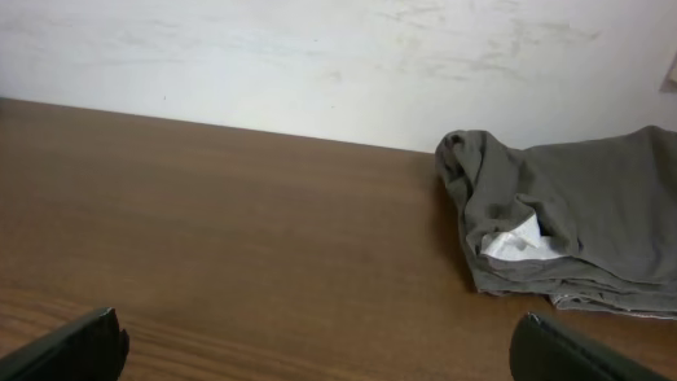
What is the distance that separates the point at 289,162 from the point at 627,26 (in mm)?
445

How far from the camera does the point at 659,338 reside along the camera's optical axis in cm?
34.9

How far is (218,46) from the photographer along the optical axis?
592 millimetres

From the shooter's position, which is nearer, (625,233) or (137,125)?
(625,233)

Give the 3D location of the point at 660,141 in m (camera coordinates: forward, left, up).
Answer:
(0.453, -0.338, 0.051)

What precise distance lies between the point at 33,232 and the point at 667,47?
0.733 metres

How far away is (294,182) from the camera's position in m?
0.514

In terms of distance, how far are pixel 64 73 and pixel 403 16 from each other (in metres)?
0.537

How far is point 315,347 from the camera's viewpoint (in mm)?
307

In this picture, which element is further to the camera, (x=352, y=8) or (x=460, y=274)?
(x=352, y=8)

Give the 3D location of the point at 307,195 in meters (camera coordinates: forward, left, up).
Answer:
(0.492, 0.037, -0.005)

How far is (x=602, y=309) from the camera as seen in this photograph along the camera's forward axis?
0.364 m

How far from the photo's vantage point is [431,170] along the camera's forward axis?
22.73 inches

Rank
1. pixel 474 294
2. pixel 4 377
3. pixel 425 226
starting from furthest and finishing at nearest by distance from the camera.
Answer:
pixel 425 226
pixel 474 294
pixel 4 377

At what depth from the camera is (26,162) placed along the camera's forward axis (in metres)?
0.496

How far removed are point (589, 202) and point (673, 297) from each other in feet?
0.347

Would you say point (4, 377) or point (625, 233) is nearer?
point (4, 377)

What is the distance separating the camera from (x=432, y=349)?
318mm

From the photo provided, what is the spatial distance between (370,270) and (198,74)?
0.413 m

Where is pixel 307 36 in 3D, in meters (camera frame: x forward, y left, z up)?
(0.570, 0.043, 0.211)

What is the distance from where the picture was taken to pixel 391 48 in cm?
56.3

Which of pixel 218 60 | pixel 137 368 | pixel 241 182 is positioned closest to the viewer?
pixel 137 368

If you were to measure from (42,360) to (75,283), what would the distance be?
323mm
